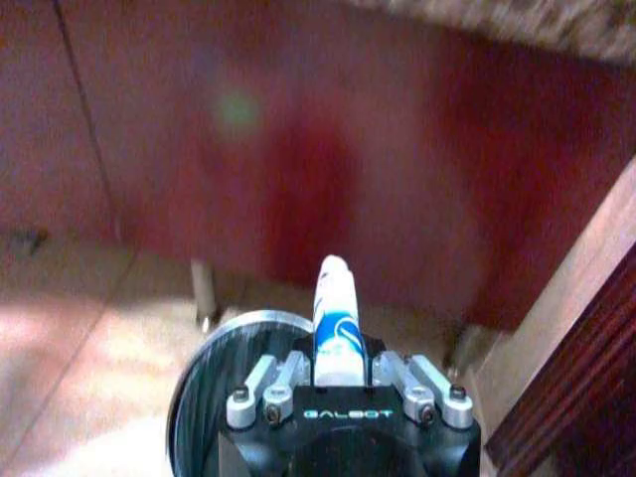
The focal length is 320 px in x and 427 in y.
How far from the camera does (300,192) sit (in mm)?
516

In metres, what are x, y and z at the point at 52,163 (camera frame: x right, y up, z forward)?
(-0.438, 0.103, 0.520)

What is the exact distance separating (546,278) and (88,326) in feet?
3.018

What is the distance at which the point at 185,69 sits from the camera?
429 mm

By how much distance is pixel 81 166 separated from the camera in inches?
20.44

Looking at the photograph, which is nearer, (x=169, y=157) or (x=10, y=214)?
(x=169, y=157)

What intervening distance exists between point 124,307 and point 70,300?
119 mm

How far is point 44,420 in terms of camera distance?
58.9 centimetres

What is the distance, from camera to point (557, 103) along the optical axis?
41.5 cm

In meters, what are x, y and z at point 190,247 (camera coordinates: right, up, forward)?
(-0.242, 0.000, 0.595)

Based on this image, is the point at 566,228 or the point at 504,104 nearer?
the point at 504,104

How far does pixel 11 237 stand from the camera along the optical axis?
2.644 ft

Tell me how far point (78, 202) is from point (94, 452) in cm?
33.4

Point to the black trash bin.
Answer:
(209, 387)

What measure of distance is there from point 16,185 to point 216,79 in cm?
40.5

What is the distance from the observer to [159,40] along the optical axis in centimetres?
41.3

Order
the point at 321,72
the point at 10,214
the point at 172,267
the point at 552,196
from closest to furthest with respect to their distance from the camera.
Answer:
the point at 321,72 < the point at 552,196 < the point at 10,214 < the point at 172,267

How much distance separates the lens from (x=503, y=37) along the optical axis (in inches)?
14.92
